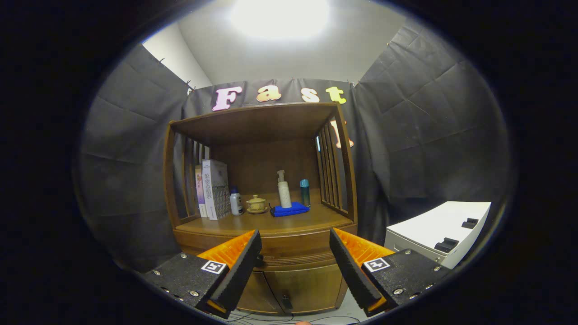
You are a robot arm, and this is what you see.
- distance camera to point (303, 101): 51 inches
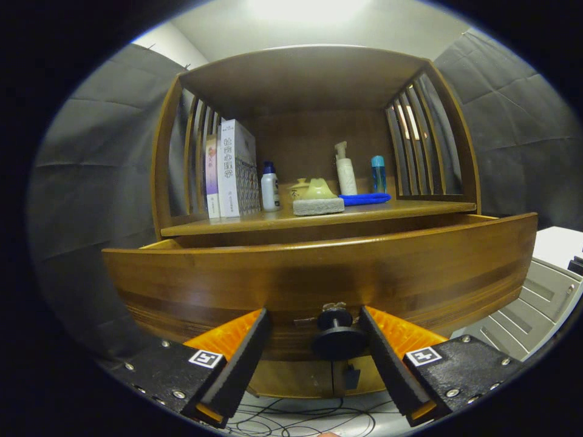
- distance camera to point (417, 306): 5 inches
